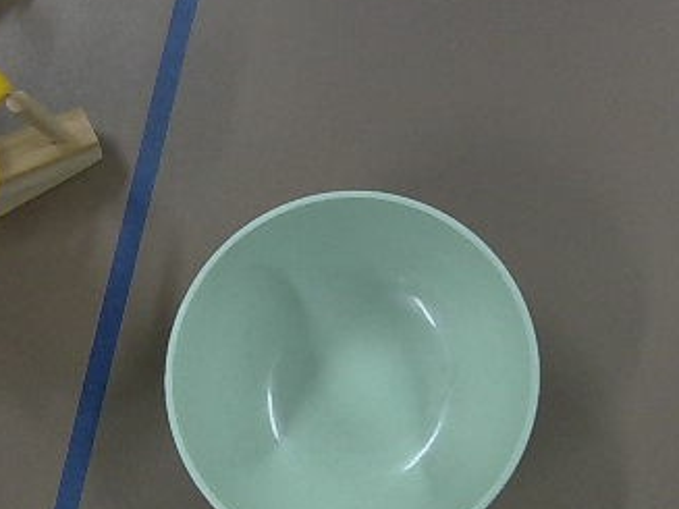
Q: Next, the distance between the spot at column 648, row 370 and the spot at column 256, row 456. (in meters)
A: That's roughly 0.161 m.
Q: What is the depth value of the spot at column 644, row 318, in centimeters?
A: Estimated at 38.8 cm.
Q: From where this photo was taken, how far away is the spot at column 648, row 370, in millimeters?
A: The depth is 383 mm.
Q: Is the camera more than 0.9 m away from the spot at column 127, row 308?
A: No
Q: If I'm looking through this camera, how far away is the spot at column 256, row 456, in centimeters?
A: 37.1 cm from the camera.
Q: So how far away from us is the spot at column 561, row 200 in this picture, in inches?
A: 15.9 in.
